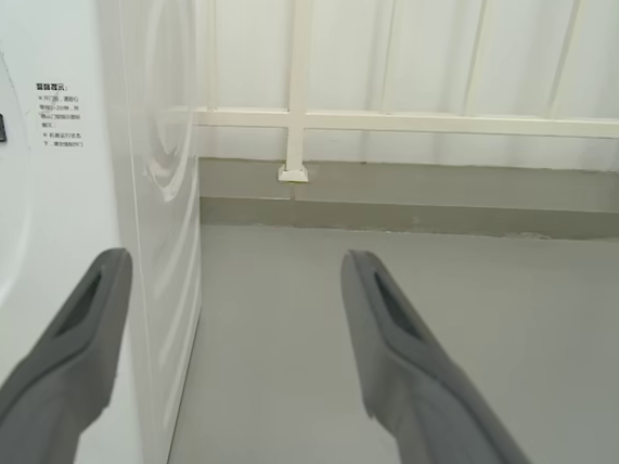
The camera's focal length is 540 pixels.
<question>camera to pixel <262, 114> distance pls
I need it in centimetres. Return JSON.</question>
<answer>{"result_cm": 136.5}</answer>
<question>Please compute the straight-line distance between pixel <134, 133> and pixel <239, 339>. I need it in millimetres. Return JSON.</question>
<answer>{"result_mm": 571}</answer>
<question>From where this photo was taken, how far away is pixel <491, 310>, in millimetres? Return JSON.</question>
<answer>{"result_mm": 1084}</answer>
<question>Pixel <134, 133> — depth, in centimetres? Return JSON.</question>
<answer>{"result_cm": 42.9}</answer>
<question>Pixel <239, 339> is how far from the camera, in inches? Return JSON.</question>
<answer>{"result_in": 36.6}</answer>
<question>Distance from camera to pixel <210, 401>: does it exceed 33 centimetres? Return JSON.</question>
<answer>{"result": true}</answer>
